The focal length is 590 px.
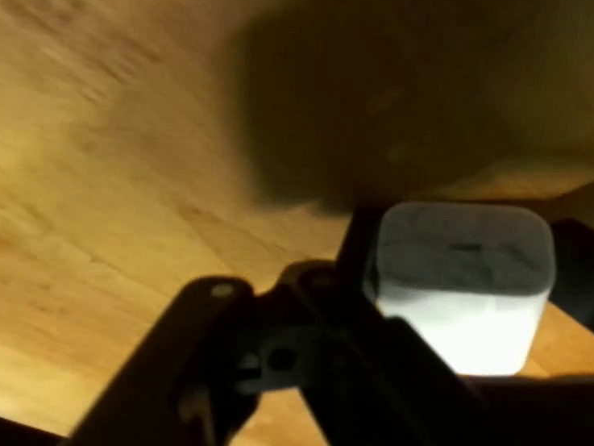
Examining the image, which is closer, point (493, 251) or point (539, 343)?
point (493, 251)

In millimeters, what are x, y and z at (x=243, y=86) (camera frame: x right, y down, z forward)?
(-11, -29, 127)

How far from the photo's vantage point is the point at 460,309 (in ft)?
0.432

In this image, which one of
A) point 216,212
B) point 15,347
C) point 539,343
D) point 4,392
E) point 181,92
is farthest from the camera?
point 4,392

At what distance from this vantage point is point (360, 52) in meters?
0.117

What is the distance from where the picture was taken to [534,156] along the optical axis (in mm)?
133

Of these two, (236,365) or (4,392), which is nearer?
(236,365)

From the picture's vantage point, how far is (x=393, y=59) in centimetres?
11.7

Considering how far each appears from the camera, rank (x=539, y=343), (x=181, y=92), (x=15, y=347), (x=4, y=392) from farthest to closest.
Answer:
(x=4, y=392)
(x=15, y=347)
(x=539, y=343)
(x=181, y=92)

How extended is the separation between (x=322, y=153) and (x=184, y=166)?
3.4 cm

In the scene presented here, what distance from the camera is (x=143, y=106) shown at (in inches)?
5.29

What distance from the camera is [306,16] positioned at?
4.42 inches

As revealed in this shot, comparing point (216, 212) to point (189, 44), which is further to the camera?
point (216, 212)

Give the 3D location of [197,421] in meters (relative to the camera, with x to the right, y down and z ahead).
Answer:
(-0.015, 0.030, 0.092)

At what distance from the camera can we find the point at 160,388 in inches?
3.66

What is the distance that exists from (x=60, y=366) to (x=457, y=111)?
7.53 inches

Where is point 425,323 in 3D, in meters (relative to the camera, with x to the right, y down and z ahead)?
(0.030, 0.024, 0.138)

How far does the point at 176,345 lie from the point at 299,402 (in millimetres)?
171

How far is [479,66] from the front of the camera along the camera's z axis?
116 millimetres

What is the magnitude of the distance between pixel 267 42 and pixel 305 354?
6.2 centimetres

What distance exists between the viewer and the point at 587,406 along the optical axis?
0.085m

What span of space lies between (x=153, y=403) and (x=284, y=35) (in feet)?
0.231

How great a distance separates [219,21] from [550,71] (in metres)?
0.066
